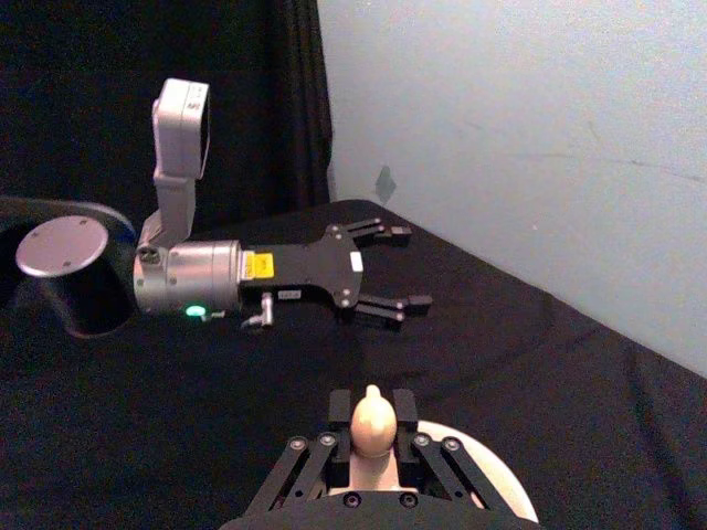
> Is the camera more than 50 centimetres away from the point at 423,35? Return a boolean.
True
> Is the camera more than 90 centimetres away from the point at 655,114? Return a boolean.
False
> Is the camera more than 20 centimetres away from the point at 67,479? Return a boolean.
True
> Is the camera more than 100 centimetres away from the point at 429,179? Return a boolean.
False
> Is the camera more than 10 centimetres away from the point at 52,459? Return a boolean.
True
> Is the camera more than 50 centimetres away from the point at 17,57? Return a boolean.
True
